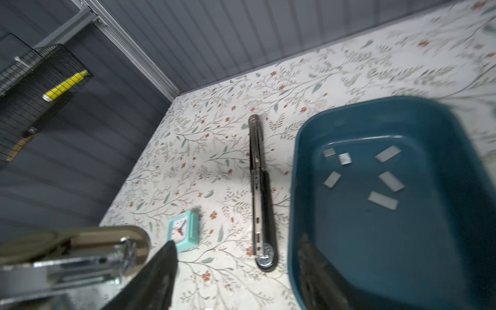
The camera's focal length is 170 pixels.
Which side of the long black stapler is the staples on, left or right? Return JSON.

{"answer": "right"}

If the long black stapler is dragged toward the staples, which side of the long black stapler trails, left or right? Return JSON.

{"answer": "left"}

